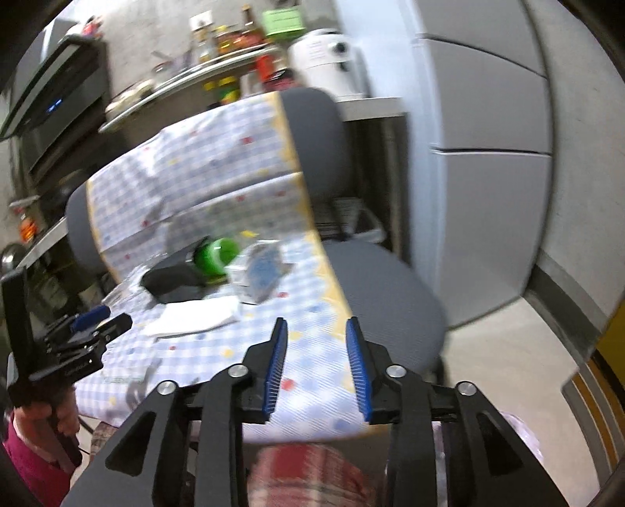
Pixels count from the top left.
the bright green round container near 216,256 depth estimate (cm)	41.5
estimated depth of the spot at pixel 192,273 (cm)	39.1
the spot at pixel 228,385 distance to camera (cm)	6.6
